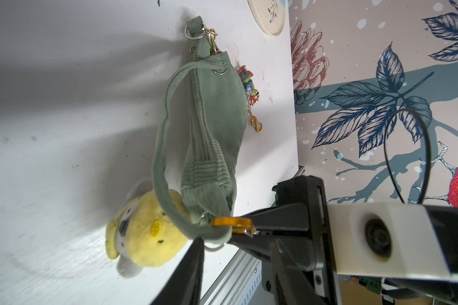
What's the distance between the gripper's fingertips and the yellow plush decoration @ [146, 238] in cm? Leave out the unit. 7.9
What's the distance between the gripper's fingertips and the sage-green bag @ [217, 111] in cm? Leave out the unit. 15.8
What's the distance between the gripper's fingertips and the orange carabiner @ [232, 222] in cm? Leave out the unit. 2.3
